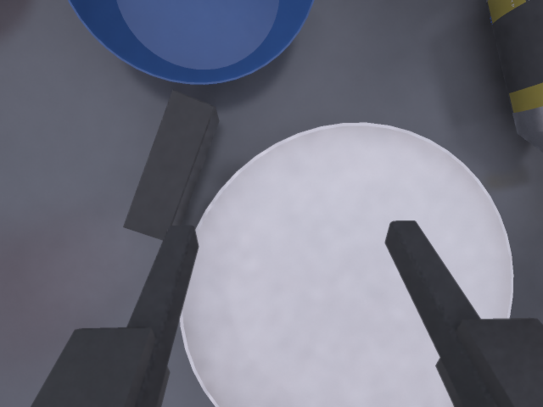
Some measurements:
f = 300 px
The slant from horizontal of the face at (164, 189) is 0°.
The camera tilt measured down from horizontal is 82°.
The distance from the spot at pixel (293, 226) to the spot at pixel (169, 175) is 3.6 in.
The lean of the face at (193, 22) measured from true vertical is 90°.
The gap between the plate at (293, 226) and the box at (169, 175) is 0.5 in.
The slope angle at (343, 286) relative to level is 0°.
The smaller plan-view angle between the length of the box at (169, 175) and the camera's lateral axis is 69°.
